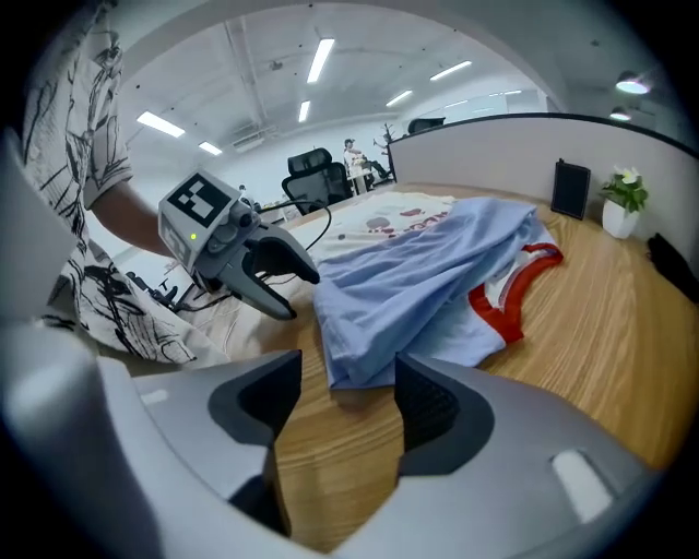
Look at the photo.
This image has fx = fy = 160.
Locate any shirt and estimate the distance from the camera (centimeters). (426,274), 19 centimeters
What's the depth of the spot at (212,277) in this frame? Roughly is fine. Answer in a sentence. I'd estimate 15 centimeters.
